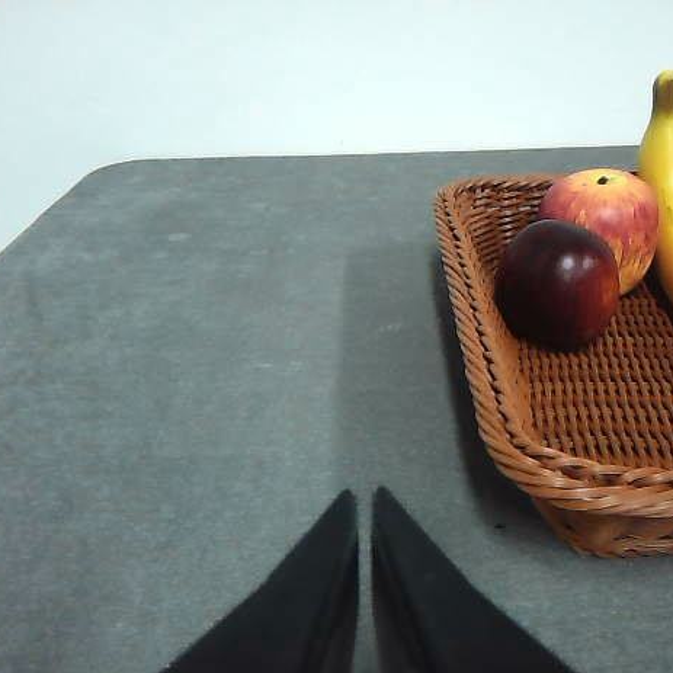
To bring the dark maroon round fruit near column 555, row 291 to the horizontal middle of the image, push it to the left.
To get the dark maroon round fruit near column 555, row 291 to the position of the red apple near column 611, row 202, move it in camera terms 0.040 m right, 0.051 m up and 0.034 m forward.
